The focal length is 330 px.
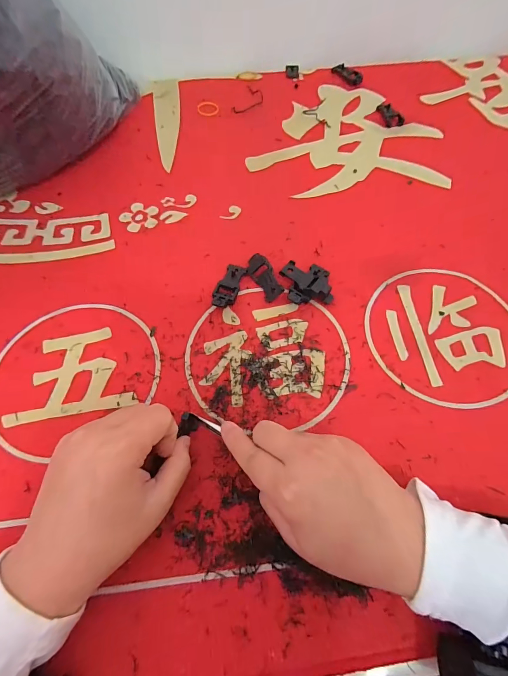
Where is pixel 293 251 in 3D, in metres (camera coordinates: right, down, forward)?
(0.042, -0.091, 0.343)

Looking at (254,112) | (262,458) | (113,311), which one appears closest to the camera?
(262,458)

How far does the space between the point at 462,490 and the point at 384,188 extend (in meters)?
0.32

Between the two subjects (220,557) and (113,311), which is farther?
(113,311)

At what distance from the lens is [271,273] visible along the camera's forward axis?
1.033ft

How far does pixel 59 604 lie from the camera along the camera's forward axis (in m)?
0.17

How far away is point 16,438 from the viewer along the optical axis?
0.26 m

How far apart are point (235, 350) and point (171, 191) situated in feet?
0.73

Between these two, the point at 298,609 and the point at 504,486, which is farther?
the point at 504,486

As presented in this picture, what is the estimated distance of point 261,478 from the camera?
197 mm

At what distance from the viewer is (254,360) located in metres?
0.29

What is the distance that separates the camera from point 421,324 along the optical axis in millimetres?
305

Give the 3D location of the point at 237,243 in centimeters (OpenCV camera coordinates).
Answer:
(-1.7, -10.1, 34.9)

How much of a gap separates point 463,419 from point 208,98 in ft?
1.69

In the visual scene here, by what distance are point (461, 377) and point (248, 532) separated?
8.40 inches

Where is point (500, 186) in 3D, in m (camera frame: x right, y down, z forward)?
(0.297, -0.183, 0.393)

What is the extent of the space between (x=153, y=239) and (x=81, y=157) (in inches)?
6.51

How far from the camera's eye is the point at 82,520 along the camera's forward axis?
6.70 inches

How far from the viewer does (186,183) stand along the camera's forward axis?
0.39 m

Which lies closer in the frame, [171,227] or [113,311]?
[113,311]

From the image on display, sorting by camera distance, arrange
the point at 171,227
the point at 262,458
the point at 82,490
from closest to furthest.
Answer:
1. the point at 82,490
2. the point at 262,458
3. the point at 171,227

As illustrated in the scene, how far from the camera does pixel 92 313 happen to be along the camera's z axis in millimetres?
311

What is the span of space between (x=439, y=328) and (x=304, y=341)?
127mm
